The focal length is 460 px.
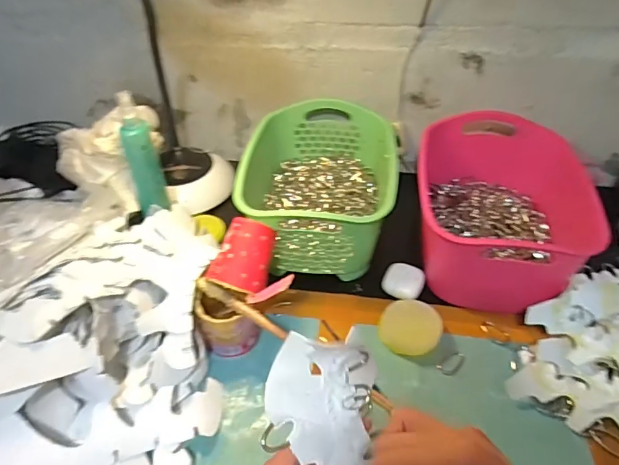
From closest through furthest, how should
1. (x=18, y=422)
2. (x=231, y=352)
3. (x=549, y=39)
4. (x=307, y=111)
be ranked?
1. (x=18, y=422)
2. (x=231, y=352)
3. (x=549, y=39)
4. (x=307, y=111)

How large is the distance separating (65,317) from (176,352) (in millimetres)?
108

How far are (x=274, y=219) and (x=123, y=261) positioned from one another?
6.65 inches

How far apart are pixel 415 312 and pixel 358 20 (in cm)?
38.4

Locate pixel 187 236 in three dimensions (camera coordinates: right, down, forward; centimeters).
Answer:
(-14.4, 0.5, 54.2)

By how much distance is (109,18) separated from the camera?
65.1cm

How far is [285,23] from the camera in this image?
0.615 meters

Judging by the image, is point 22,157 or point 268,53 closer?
point 268,53

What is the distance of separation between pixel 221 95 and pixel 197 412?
46.8 cm

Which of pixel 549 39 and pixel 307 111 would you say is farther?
pixel 307 111

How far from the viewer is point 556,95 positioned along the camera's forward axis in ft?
2.076

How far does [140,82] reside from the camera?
717 millimetres

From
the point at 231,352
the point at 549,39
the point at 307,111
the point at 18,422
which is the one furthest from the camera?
the point at 307,111

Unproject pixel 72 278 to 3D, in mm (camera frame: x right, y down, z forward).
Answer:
(-238, 46, 460)

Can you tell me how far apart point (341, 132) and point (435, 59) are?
0.169 meters

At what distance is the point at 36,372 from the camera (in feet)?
1.356

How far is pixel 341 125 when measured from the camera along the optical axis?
0.700 m

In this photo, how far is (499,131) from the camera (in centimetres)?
64.5

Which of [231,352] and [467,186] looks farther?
[467,186]

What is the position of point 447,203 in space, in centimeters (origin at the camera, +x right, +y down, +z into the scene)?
(19.5, -4.1, 64.9)

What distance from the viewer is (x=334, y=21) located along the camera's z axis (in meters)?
0.609

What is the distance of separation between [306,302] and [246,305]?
0.370 feet

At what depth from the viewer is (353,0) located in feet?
1.930
